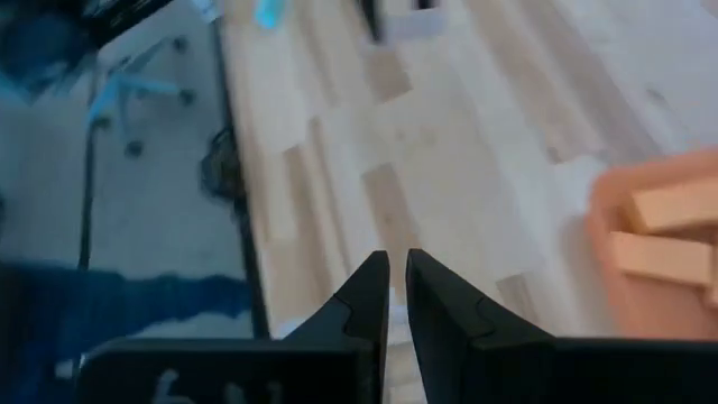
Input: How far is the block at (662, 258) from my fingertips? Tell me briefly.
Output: Distance from the fingertips to the block at (662, 258): 26.9 cm.
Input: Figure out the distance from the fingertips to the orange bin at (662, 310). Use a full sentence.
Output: The Euclidean distance from the gripper fingertips to the orange bin is 27.8 cm.
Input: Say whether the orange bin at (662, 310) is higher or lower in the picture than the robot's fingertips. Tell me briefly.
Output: The orange bin at (662, 310) is lower in the picture.
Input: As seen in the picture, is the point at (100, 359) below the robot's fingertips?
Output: Yes.
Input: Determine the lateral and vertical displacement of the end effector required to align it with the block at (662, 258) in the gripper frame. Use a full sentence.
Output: It's 21.4 cm right and 7.6 cm down in the gripper's frame.
